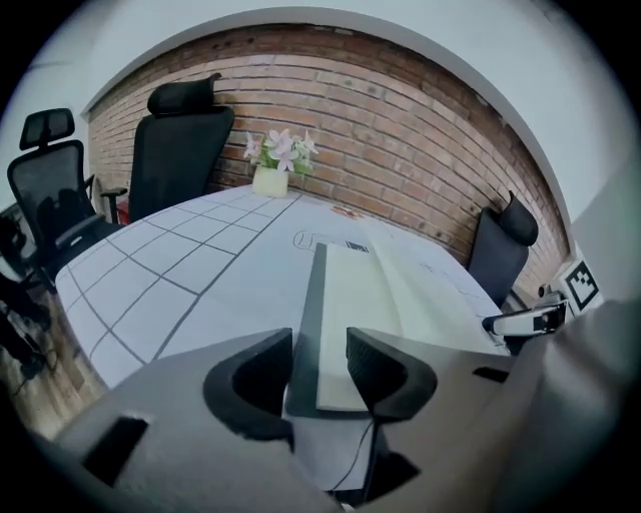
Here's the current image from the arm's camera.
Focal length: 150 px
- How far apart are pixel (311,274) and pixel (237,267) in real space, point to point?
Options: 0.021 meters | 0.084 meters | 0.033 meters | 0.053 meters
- 0.084 meters
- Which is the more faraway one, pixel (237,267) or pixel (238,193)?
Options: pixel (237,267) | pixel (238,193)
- pixel (238,193)
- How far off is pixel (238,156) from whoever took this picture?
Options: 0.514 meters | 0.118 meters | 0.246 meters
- 0.514 meters
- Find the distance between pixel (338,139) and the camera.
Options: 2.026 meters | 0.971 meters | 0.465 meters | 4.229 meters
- 0.465 meters
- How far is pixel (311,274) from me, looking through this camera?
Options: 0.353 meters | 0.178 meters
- 0.178 meters
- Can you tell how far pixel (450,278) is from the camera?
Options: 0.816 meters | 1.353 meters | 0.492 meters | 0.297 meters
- 0.297 meters
